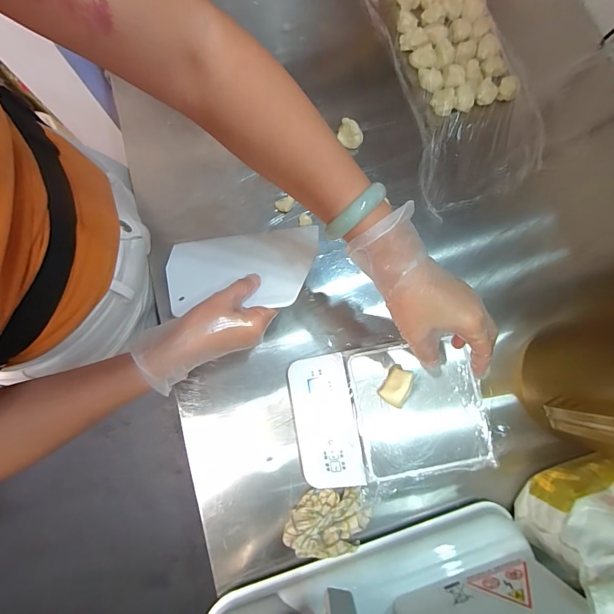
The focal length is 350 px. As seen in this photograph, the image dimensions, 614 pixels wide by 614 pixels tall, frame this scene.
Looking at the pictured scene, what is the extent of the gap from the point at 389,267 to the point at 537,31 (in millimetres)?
612

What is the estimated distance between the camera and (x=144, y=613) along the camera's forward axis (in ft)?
3.774

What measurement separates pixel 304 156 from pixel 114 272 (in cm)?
25.4

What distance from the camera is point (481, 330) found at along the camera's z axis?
0.291m

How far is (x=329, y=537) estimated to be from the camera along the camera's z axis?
0.423m

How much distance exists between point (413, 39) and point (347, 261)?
0.385m

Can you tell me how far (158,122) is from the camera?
21.02 inches

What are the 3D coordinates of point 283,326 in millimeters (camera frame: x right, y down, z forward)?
(-32, 27, 477)

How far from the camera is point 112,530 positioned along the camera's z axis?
128.8 centimetres

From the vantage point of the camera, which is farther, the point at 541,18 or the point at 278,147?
the point at 541,18

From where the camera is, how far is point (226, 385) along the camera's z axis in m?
0.460

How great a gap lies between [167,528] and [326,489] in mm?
1127

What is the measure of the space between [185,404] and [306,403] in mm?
160

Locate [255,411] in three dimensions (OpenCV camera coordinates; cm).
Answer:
(-6.9, 13.8, 46.0)

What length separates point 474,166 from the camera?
52.7 cm

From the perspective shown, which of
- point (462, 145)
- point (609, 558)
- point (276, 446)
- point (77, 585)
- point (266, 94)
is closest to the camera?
point (266, 94)

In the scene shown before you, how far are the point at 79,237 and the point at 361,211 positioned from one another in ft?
0.885

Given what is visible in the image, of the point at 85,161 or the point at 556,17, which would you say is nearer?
the point at 85,161

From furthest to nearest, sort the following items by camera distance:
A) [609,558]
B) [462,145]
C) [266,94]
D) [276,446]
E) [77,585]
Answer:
[77,585] → [462,145] → [276,446] → [609,558] → [266,94]

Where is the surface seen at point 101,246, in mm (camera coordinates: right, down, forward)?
(-213, -63, 358)

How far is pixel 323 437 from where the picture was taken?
0.427 meters

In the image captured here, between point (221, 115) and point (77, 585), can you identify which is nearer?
point (221, 115)

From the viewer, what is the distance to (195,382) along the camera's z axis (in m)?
0.460
